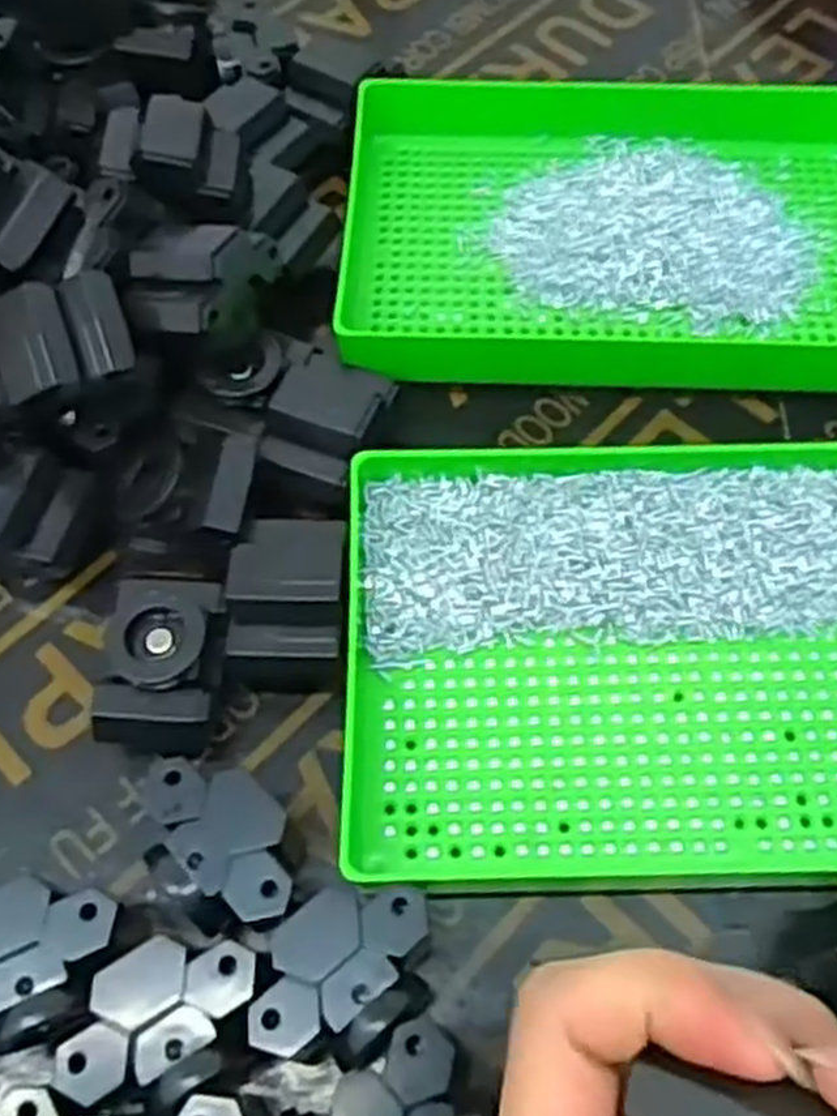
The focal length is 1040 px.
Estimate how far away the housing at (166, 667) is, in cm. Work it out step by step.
Endpoints: (159, 579), (159, 754)
True size ≈ 5.9 cm
Size in the image = 754 − 579 = 175 px
Depth = focal length × true size ÷ size in the image = 1040 × 5.9 ÷ 175 = 35.1 cm
